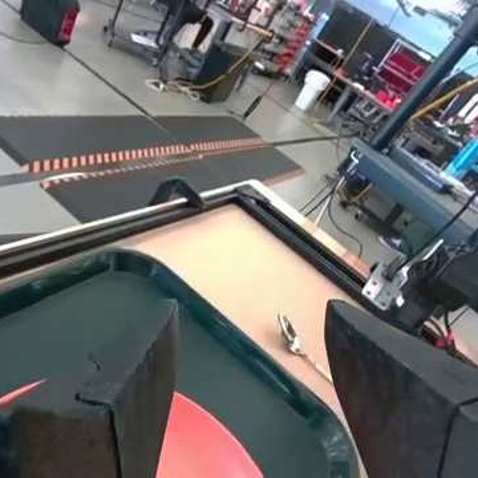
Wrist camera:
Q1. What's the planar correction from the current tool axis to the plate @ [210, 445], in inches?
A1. Left by 0.5 in, down by 8.9 in.

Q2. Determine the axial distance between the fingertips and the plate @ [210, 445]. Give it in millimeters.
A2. 183 mm.

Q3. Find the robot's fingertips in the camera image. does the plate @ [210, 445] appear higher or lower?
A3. Lower.

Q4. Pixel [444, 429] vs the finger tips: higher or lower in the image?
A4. Lower.

